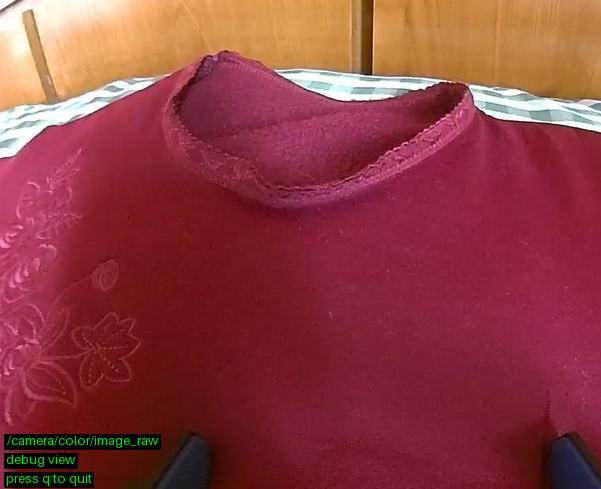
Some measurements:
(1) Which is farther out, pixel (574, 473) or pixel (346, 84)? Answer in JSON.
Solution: {"estimate": "pixel (346, 84)"}
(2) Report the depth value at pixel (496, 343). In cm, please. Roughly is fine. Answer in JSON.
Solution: {"estimate_cm": 10}
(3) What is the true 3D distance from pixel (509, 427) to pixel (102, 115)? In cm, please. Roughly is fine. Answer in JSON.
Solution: {"estimate_cm": 23}
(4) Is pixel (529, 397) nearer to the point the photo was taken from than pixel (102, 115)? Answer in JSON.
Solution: {"estimate": true}
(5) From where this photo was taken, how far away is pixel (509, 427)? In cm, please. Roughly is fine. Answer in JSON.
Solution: {"estimate_cm": 9}
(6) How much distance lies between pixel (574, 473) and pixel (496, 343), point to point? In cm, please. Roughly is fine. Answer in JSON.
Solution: {"estimate_cm": 4}
